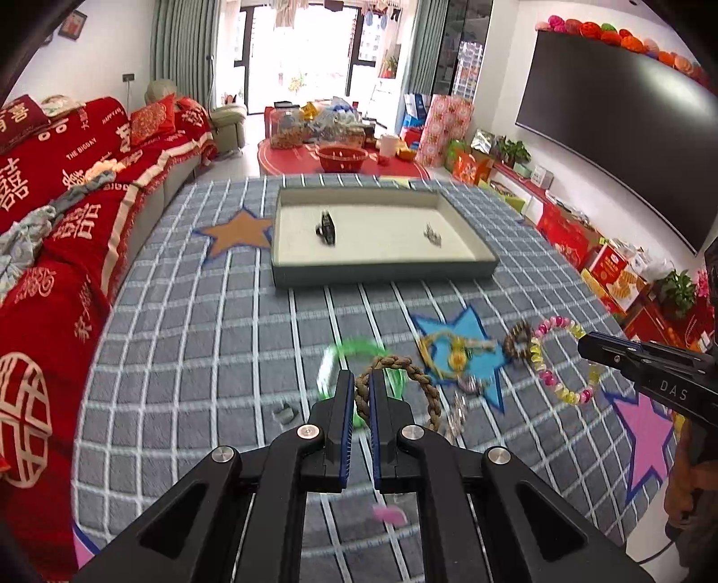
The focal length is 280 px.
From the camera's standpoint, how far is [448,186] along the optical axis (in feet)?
1.961

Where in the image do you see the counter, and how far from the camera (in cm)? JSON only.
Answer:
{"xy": [202, 314], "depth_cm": 26.1}

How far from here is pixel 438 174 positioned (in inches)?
92.51

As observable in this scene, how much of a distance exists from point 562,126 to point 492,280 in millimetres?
2124

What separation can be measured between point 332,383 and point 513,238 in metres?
0.442

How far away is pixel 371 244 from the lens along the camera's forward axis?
0.372 m

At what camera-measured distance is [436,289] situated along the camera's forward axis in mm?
329

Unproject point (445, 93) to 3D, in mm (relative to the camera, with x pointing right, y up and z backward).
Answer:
(951, 2432, -2369)

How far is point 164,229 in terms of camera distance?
359mm

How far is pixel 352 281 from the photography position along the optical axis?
0.312 m

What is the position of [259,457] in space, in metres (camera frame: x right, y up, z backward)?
(-0.028, -0.042, -0.065)

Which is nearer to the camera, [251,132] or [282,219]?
[282,219]

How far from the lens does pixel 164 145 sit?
3.703ft

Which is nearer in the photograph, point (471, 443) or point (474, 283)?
point (471, 443)

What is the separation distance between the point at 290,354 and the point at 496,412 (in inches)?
7.87

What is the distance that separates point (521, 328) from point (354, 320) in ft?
0.627

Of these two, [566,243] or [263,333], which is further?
[566,243]

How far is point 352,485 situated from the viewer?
172 mm
